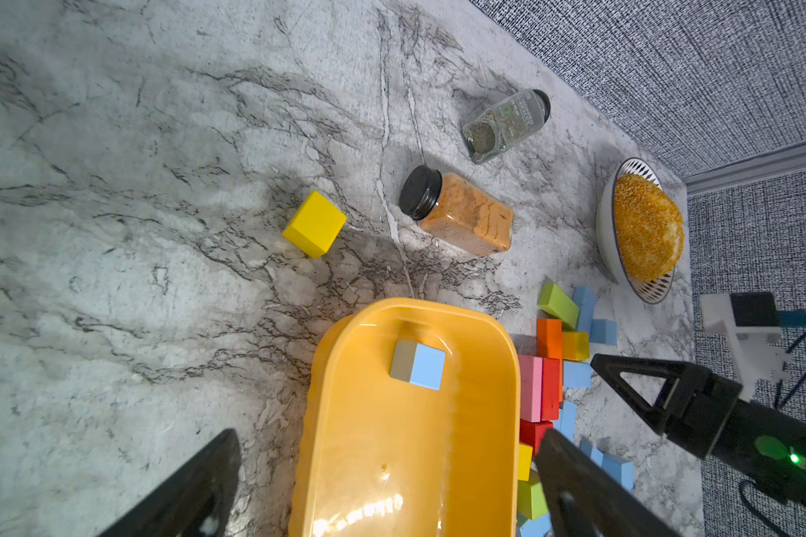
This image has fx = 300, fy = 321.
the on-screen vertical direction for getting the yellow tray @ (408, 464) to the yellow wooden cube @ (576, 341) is up
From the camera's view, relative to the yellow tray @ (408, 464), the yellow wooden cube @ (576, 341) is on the right.
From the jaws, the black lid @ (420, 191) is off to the right as seen in the photo.
